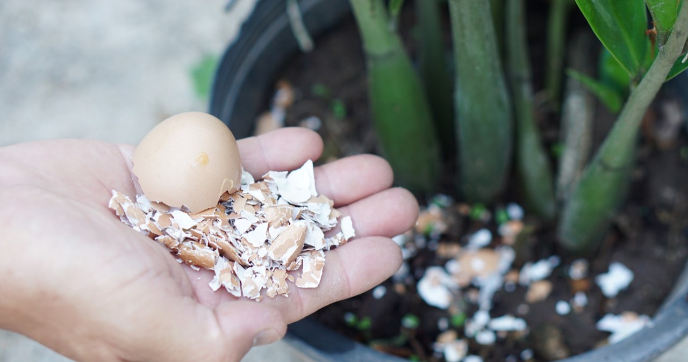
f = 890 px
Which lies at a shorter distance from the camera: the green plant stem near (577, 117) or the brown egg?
The brown egg
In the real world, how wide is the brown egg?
4 cm
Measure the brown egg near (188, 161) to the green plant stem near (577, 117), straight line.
23 cm
